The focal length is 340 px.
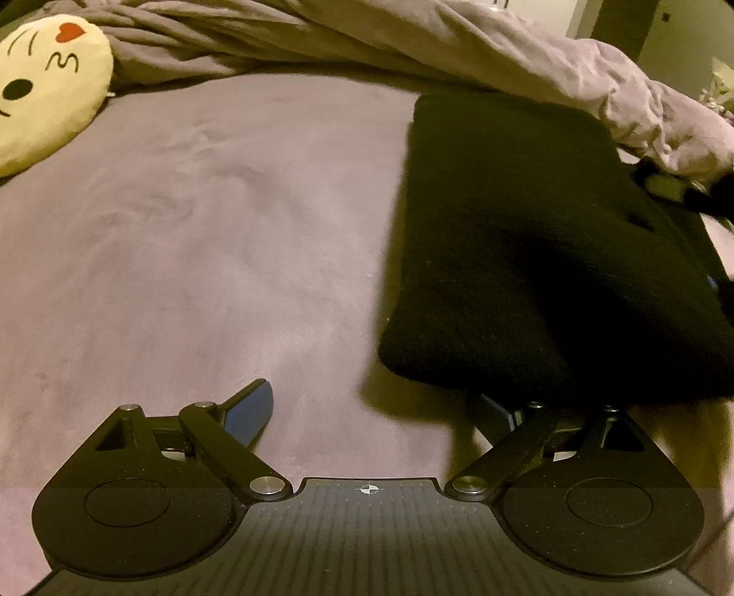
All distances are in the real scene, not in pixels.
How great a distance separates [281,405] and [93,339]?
0.12 metres

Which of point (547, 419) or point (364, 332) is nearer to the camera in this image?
point (547, 419)

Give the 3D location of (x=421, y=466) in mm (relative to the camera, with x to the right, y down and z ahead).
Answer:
(23, 73, 138)

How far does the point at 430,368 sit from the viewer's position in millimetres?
120

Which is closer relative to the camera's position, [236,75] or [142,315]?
[142,315]

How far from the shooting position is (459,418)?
0.502 ft

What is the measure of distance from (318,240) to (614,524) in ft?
0.68

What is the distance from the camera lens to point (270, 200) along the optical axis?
0.23 metres

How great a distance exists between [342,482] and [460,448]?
0.322ft

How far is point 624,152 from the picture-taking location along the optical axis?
42.1 centimetres

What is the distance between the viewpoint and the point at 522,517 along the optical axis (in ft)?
0.16

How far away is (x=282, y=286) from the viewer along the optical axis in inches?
7.46

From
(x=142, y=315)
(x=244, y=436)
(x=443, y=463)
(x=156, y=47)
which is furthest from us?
(x=156, y=47)

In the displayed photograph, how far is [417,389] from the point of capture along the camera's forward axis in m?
0.16

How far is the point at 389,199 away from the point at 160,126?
0.29 m

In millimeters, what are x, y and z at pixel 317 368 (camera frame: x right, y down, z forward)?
(-26, 32, 163)

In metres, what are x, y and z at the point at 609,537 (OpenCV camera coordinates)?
(0.042, 0.041, 0.037)

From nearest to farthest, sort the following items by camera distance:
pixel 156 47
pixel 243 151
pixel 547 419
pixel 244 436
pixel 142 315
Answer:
pixel 547 419 → pixel 244 436 → pixel 142 315 → pixel 243 151 → pixel 156 47

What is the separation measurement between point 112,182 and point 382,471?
0.32 metres

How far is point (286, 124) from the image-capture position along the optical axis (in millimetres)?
310

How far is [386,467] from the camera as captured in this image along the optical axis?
0.14m

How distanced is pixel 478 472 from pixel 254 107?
41.0cm
